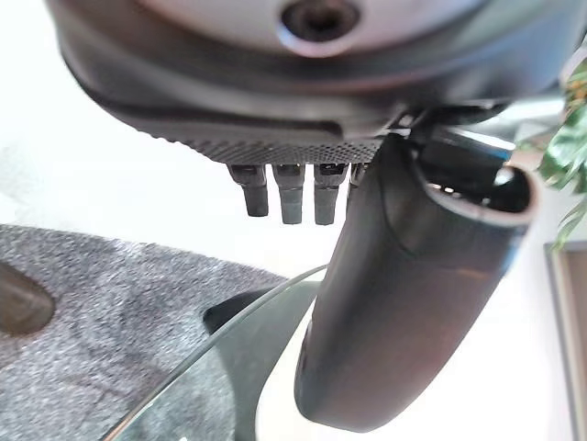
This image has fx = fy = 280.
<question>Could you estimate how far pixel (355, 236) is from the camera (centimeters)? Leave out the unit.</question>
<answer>6.5</answer>
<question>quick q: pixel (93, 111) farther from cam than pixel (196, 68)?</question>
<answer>Yes.</answer>
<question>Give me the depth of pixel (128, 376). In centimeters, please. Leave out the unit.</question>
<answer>48.6</answer>
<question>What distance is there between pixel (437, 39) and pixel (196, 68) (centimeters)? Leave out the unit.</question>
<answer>3.7</answer>
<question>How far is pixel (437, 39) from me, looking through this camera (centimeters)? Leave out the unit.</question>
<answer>4.0</answer>
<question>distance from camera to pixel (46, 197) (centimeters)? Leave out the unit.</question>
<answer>46.1</answer>
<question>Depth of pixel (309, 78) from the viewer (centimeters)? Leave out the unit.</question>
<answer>4.6</answer>
